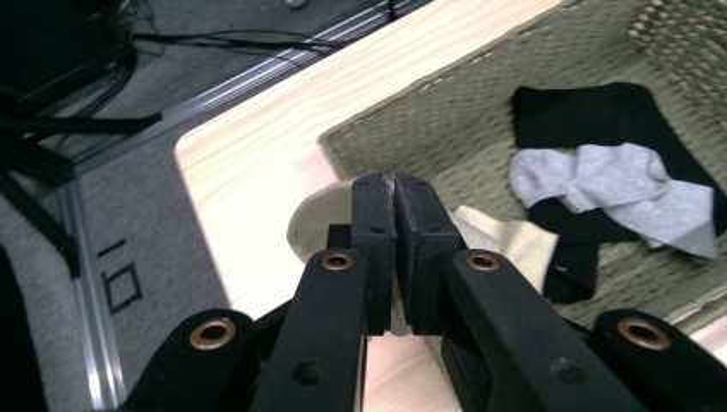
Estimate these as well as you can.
- greater camera distance (the surface at (x=151, y=30), the surface at (x=484, y=302)): surface at (x=151, y=30)
- farther from viewpoint the surface at (x=192, y=323) vs the surface at (x=426, y=393): surface at (x=426, y=393)
- lens-to-surface at (x=227, y=177) distance (inches): 17.9
